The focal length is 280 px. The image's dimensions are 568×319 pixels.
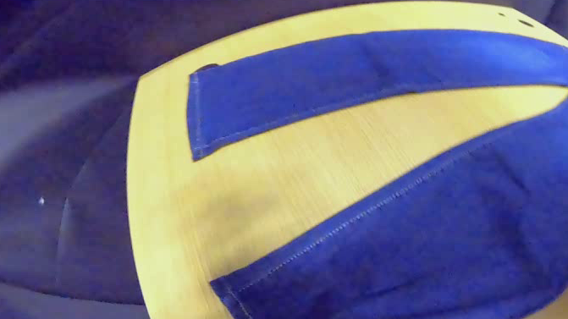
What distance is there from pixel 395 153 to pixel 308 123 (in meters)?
0.098

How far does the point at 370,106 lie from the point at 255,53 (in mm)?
212

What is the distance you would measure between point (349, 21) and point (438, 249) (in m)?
0.440

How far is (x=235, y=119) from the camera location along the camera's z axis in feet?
1.021

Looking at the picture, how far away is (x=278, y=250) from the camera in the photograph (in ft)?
0.688

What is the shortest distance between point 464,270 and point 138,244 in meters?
0.312

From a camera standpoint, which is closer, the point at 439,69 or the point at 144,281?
the point at 144,281

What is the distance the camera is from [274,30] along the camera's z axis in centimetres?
43.3

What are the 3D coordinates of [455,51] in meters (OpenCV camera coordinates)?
(0.254, -0.216, 0.340)

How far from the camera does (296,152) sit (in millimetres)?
268

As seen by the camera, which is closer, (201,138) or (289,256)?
(289,256)

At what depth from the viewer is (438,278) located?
0.164 meters

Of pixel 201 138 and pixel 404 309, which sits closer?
pixel 404 309

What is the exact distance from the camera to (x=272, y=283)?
0.194 m

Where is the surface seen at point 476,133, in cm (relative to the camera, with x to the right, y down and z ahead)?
(20.6, -4.5, 24.5)

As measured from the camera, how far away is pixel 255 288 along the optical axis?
194 mm

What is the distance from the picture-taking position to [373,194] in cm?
22.3
